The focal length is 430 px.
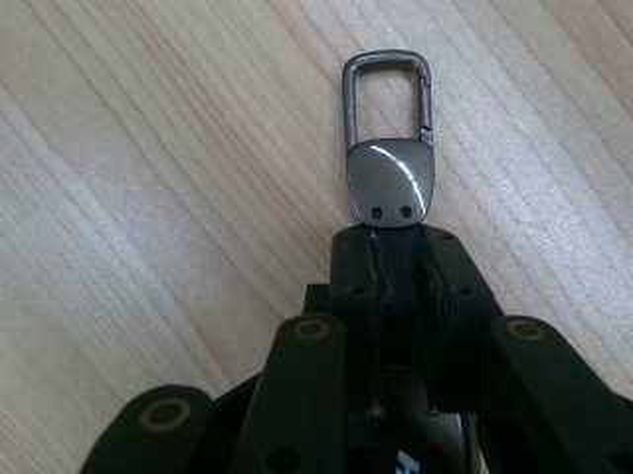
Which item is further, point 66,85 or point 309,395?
point 66,85

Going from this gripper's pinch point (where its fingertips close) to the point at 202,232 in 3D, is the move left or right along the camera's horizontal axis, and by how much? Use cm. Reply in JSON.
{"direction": "left", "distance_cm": 4.8}

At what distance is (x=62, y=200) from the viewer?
0.388 ft

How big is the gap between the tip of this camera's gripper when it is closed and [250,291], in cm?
3.7

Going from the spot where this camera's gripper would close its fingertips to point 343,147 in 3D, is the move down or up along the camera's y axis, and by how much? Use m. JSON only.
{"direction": "up", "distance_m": 0.029}

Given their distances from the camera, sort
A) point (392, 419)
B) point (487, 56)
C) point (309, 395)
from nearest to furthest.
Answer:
point (309, 395) → point (392, 419) → point (487, 56)

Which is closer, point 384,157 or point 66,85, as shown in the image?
point 384,157

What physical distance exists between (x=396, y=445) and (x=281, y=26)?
100 millimetres

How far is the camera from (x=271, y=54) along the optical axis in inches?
4.31

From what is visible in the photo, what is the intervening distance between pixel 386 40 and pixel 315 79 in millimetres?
20

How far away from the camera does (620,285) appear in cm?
10.3

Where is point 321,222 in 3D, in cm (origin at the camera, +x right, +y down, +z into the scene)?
(0.2, -0.4, 11.0)

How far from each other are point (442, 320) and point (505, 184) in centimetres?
5.0

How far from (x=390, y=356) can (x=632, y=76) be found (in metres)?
0.091

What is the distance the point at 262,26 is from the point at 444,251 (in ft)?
0.241

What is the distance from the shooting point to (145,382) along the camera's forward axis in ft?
0.390

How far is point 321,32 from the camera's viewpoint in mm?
108

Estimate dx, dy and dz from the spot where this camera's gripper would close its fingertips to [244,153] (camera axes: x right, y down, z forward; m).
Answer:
(-0.037, -0.028, 0.001)

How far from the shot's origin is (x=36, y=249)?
0.120 meters

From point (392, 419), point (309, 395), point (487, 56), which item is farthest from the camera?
point (487, 56)

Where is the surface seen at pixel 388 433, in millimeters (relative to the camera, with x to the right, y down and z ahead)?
(14, 38, 81)

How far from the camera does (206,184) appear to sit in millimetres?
113

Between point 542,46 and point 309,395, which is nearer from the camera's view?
point 309,395

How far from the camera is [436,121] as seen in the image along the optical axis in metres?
0.106

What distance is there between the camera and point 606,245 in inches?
4.03

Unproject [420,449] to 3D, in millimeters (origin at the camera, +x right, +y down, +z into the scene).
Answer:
(20, 40, 80)
